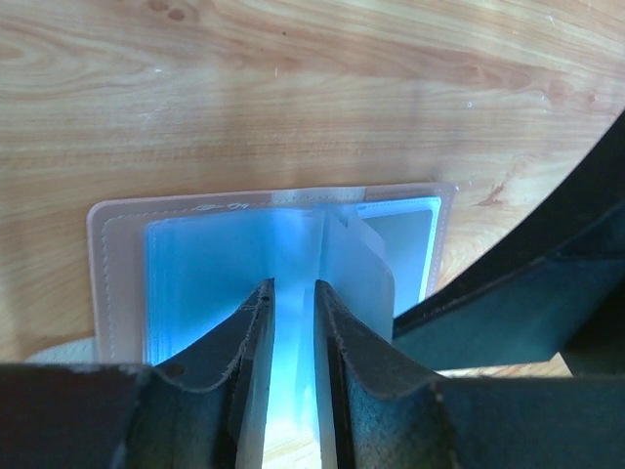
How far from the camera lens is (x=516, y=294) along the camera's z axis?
121mm

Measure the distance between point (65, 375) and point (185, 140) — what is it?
104mm

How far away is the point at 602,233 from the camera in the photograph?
0.360ft

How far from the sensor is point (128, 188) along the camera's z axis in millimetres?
119

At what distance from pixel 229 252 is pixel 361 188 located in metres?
0.062

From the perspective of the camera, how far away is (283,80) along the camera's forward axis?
0.140 metres

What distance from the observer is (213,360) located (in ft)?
0.257

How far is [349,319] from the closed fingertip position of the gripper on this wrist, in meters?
0.046

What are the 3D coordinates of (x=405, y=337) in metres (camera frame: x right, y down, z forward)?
(0.028, 0.031, 0.129)

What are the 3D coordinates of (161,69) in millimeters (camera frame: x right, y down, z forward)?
(-42, -46, 116)

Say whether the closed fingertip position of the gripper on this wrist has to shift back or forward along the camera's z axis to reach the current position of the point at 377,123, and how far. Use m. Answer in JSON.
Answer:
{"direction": "forward", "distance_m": 0.022}

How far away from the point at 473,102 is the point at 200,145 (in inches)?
5.49

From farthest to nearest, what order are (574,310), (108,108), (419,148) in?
(419,148), (574,310), (108,108)

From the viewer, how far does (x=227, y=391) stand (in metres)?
0.059

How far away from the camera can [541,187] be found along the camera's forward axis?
27.1 centimetres

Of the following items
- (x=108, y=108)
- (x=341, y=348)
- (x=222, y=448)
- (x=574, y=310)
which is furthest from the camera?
(x=574, y=310)

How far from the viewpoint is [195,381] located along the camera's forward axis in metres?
0.066

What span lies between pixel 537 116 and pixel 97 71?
231 millimetres

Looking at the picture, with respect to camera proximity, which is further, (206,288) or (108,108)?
(206,288)

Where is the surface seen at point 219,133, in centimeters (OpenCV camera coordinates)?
(-2.9, -3.2, 13.2)

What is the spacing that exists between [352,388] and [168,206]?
3.42 inches

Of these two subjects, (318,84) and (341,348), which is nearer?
(341,348)

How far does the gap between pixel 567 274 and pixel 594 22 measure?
0.216 metres

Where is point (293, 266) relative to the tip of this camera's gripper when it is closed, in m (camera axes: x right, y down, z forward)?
(0.000, -0.007, 0.011)

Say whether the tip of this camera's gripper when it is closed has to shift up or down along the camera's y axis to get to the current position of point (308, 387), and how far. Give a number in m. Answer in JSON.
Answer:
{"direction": "down", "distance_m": 0.047}

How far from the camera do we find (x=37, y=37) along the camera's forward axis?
0.097 meters

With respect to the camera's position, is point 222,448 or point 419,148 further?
point 419,148
